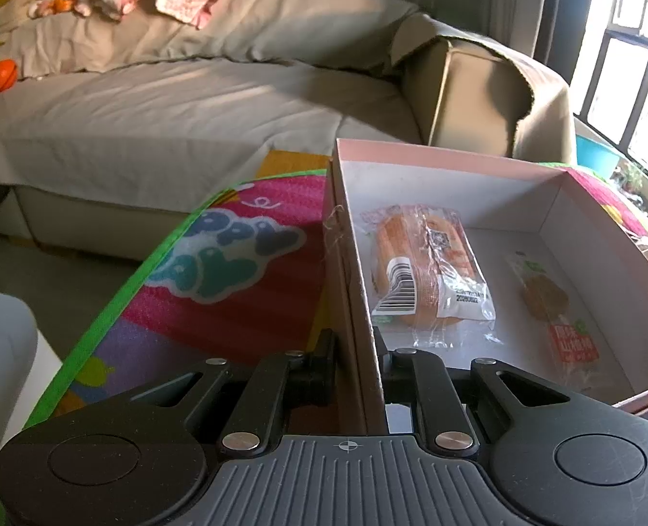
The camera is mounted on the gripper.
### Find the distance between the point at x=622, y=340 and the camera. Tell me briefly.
It's about 17.1 centimeters away.

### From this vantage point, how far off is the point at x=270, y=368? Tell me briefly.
That's 8.9 centimeters.

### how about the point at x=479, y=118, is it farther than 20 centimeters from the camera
yep

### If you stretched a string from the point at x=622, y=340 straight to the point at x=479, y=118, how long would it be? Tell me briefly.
approx 51.4 centimeters

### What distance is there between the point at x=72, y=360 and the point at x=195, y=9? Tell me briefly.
About 123.5 centimeters, straight-line.

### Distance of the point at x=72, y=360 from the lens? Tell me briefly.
About 14.8 centimeters from the camera.

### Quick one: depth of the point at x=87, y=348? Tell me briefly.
15.6 centimeters or so.

